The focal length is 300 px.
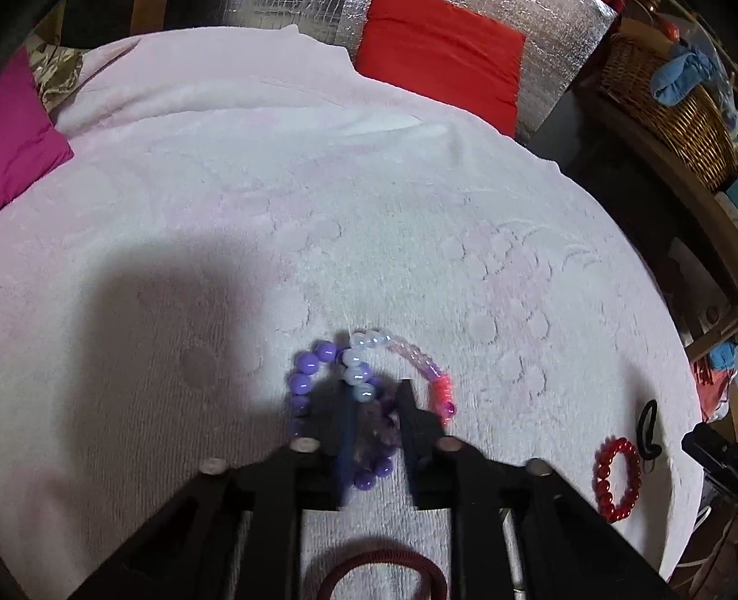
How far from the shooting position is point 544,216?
0.273 metres

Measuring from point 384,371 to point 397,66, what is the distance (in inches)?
22.99

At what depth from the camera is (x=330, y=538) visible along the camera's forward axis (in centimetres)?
8.2

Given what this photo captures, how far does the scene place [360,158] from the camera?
0.218 m

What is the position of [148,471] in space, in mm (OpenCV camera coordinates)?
(-80, 61, 71)

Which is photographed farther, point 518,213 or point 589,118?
point 589,118

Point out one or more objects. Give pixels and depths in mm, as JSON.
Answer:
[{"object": "blanket", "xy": [227, 213], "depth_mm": 147}]

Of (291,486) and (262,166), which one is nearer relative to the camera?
(291,486)

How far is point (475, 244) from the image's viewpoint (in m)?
0.191

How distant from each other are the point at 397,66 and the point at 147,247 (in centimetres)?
56.3

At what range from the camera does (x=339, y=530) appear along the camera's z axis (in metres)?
0.084

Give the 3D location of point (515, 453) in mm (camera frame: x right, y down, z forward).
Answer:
(71, 74, 117)

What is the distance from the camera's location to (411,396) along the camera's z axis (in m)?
0.104

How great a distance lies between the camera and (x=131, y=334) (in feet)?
0.316

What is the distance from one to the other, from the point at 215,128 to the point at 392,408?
0.264 meters

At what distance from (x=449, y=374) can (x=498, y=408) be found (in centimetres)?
3.2

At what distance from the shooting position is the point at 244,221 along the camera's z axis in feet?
0.481
